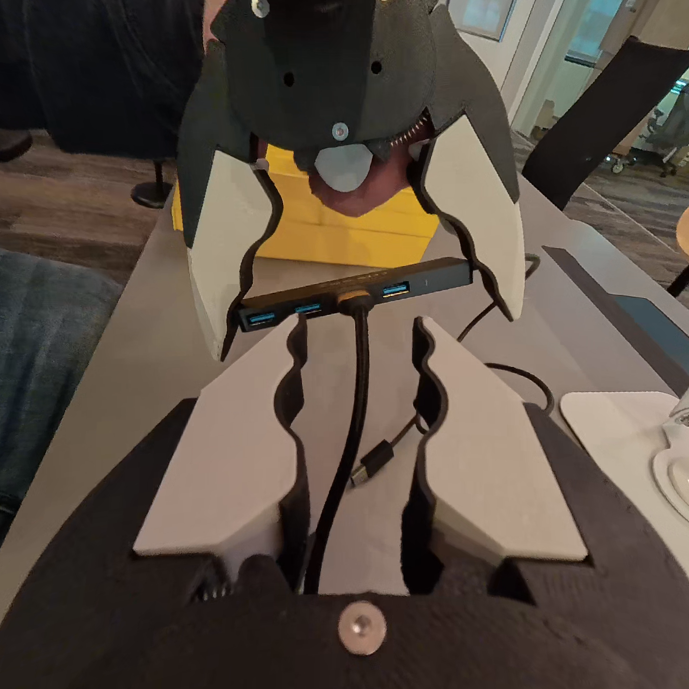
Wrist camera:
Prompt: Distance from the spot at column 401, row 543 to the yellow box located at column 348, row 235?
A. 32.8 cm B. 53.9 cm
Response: A. 32.8 cm

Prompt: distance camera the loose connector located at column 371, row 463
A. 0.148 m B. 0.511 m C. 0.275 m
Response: C. 0.275 m

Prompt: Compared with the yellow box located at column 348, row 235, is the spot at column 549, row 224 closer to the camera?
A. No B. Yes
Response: A. No

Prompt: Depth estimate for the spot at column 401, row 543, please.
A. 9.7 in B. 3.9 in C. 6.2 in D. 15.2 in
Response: A. 9.7 in

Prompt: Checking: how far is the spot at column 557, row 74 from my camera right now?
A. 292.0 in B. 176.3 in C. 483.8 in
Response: B. 176.3 in

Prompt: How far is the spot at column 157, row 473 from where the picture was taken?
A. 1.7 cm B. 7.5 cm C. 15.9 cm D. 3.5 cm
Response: B. 7.5 cm

